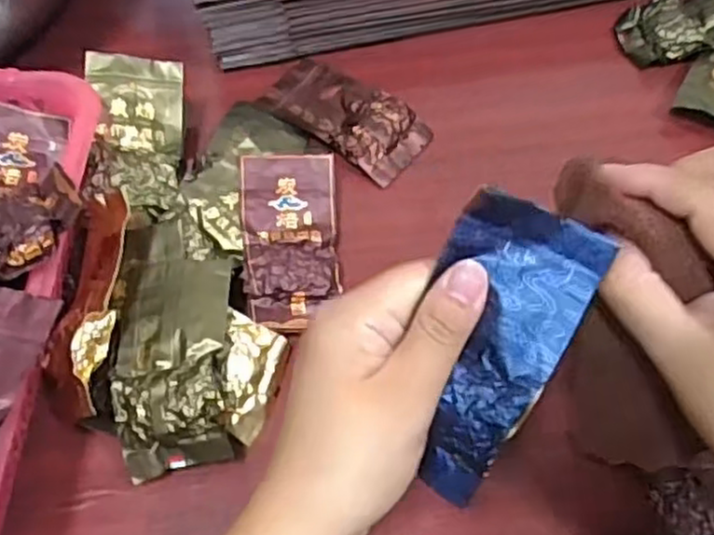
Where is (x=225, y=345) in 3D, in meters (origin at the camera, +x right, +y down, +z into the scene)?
(-0.068, 0.040, 0.377)

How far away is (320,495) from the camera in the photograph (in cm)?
24.8

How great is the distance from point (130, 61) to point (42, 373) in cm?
19.6

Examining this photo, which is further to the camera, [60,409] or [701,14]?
[701,14]

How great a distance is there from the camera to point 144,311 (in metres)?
0.38

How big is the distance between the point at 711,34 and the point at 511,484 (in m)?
0.34

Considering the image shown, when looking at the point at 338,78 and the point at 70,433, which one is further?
the point at 338,78

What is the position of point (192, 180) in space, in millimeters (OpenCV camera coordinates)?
(-97, -52, 430)

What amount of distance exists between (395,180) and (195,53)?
19.2 cm

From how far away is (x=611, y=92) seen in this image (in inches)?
20.03

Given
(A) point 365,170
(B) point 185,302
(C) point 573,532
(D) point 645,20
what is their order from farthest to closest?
(D) point 645,20 → (A) point 365,170 → (B) point 185,302 → (C) point 573,532

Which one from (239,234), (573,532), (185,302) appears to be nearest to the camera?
(573,532)

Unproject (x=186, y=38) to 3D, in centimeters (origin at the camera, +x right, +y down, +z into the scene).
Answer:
(-12.7, -17.1, 54.5)

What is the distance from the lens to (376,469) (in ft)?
0.82

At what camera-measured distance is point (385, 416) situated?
0.25 m

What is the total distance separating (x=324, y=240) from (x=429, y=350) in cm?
17.4

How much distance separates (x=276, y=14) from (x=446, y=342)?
32.2 centimetres

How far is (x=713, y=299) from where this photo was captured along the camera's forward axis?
261 mm

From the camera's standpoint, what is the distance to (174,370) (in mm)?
359

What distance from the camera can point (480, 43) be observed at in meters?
0.54

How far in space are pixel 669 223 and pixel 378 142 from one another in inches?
9.11

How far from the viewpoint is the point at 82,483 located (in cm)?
37.0

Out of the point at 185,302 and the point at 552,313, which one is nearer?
the point at 552,313
